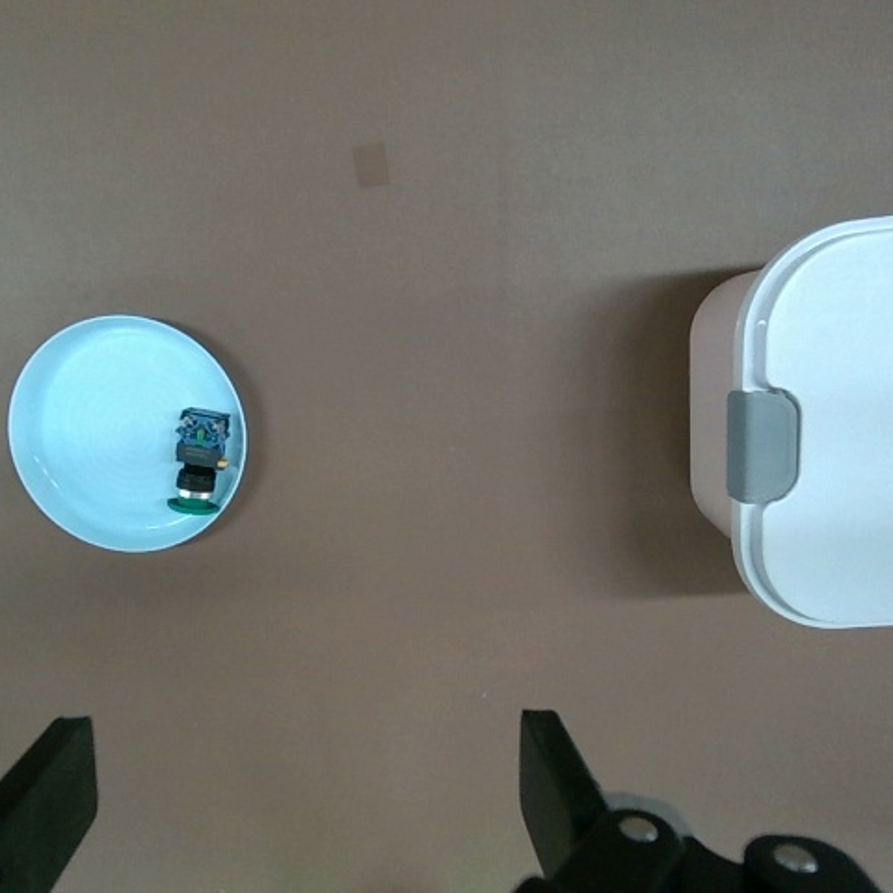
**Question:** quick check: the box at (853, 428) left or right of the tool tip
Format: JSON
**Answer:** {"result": "right"}

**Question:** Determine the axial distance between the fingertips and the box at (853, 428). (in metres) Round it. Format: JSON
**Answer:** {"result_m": 0.24}

